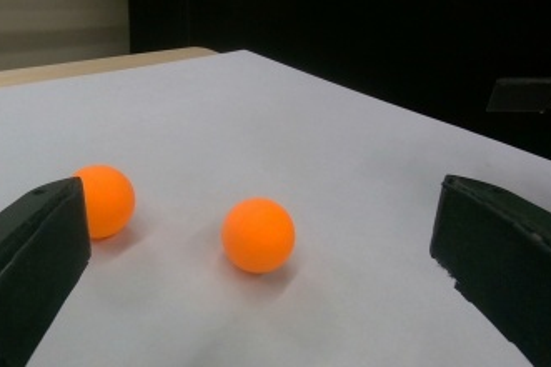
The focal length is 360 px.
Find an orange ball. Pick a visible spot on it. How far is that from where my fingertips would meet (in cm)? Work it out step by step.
Where the fingertips would meet: at (254, 190), depth ≈ 11.4 cm
Orange ball: at (258, 226), depth ≈ 18.3 cm
Forward = object depth − fingertip depth = 18.3 − 11.4 = 6.9 cm
Right of the fingertips ≈ 0.8 cm
Down from the fingertips ≈ 2.2 cm
Total distance = √(forward² + right² + down²) = √(6.9² + 0.8² + 2.2²) = 7.3 cm
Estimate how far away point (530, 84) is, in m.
0.25
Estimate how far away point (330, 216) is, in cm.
25.9
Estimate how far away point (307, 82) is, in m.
0.52
